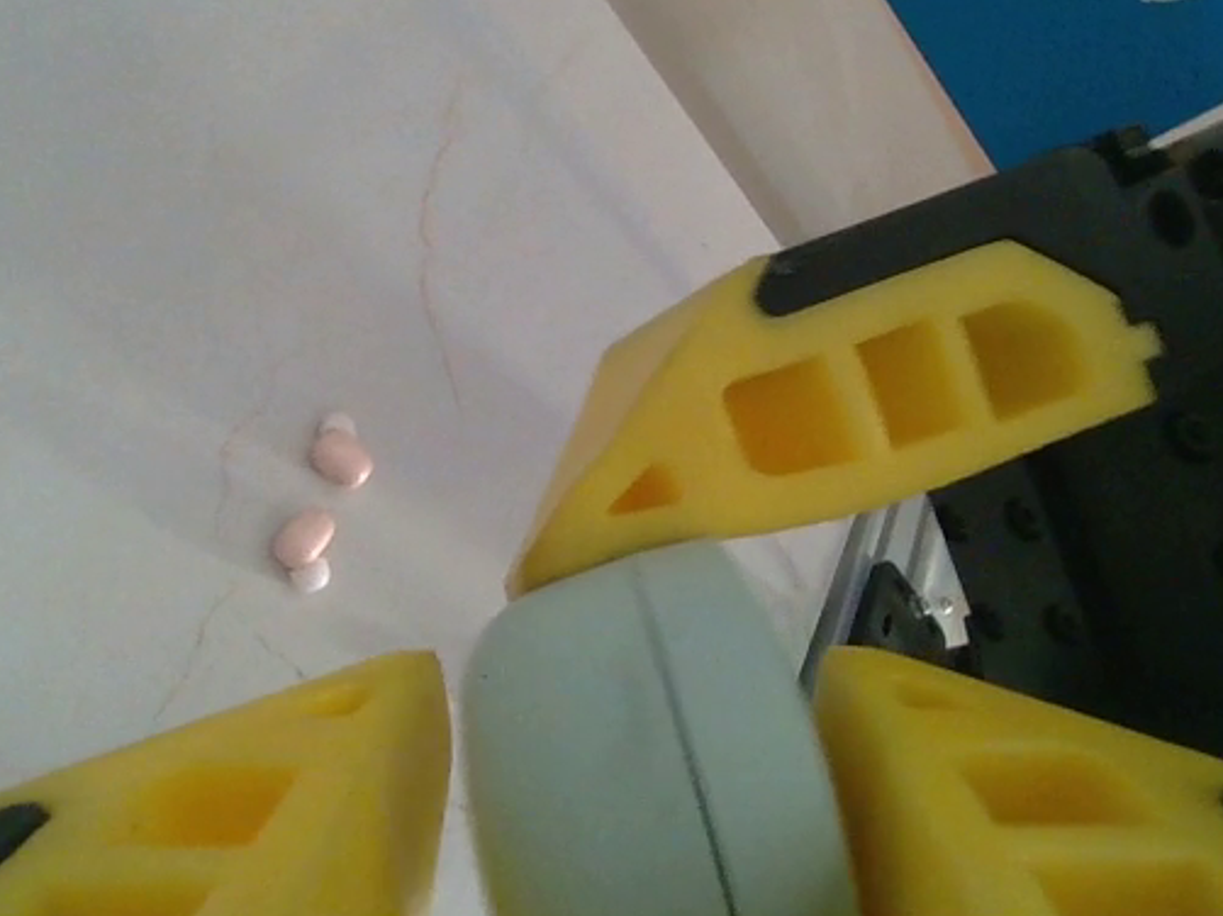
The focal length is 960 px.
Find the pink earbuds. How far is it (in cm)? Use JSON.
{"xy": [339, 464], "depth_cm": 33.5}
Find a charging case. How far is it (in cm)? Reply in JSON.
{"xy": [651, 758], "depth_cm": 7.1}
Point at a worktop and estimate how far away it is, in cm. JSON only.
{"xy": [127, 3], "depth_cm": 35.7}
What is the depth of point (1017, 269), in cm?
9.1
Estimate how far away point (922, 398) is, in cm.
9.1
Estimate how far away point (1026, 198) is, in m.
0.091
